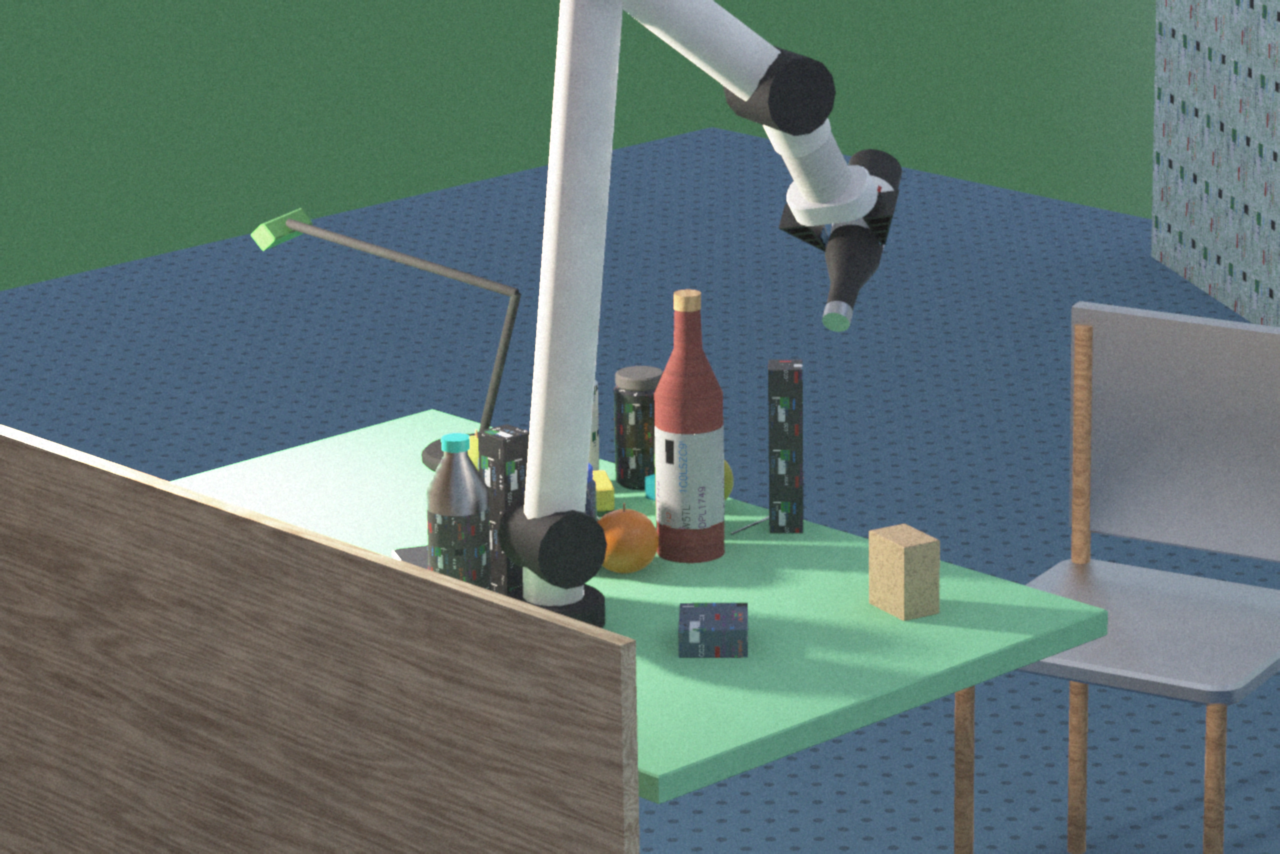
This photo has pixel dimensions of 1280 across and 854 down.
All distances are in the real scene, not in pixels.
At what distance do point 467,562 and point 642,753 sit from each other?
1.487 feet

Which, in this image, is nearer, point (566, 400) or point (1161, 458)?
point (566, 400)

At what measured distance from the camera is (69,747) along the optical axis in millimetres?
4638

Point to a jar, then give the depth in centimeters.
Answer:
[635,425], 483.7 centimeters

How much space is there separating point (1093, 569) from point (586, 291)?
1935mm

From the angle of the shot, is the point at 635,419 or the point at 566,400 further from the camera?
the point at 635,419

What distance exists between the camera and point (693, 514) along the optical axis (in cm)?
459.0

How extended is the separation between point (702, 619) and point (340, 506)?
2.143 ft

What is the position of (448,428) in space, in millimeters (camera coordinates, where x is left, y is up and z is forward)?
(237, -2, 5119)

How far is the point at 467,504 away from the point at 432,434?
694mm

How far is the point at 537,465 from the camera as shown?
434.1 centimetres

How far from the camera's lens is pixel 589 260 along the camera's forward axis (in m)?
4.285

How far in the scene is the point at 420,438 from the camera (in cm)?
508.1

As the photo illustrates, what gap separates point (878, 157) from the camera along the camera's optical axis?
4526mm

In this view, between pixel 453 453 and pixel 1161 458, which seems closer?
pixel 453 453

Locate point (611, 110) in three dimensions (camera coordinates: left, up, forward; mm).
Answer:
(29, 326, 4260)

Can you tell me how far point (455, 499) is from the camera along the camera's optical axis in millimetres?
4406

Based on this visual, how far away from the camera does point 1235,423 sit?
590.3cm
